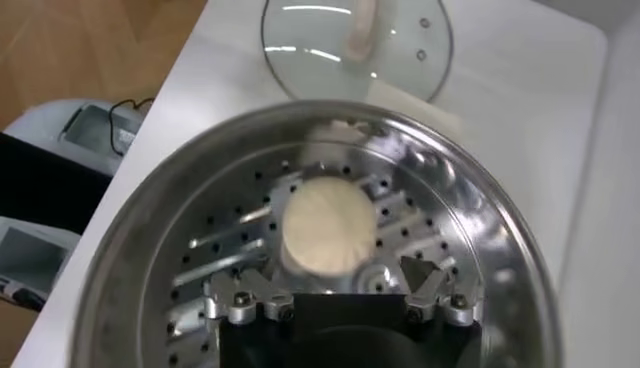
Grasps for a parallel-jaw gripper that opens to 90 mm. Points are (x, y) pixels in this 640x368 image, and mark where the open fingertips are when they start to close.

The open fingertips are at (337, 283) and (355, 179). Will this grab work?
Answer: Yes

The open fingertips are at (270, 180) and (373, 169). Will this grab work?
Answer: No

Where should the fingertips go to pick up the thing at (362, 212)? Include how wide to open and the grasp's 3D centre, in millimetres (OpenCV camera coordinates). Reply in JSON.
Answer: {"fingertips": [[297, 181], [358, 273]], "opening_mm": 90, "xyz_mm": [3, 32, 271]}

